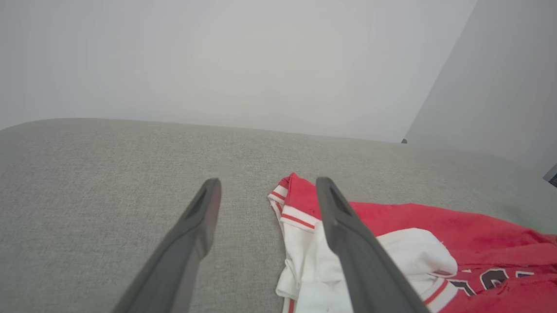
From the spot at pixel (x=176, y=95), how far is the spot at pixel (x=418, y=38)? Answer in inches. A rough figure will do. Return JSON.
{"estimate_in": 24}
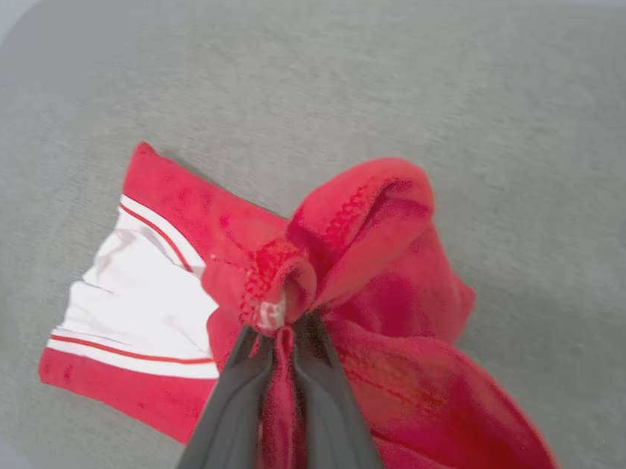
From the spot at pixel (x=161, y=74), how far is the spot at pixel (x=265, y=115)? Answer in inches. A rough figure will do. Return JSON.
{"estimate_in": 5}
